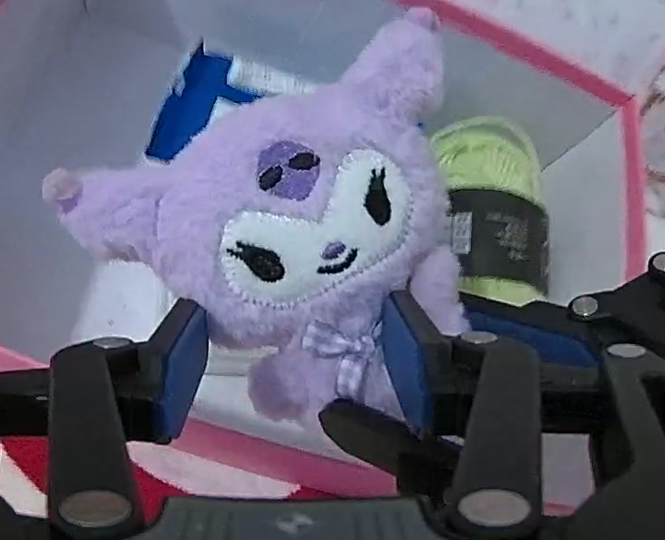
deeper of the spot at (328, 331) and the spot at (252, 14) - The spot at (252, 14)
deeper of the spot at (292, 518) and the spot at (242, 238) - The spot at (242, 238)
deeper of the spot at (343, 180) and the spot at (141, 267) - The spot at (141, 267)
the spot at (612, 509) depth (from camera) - 71 mm
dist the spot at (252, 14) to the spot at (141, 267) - 138 mm
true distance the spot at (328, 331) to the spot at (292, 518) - 103 mm
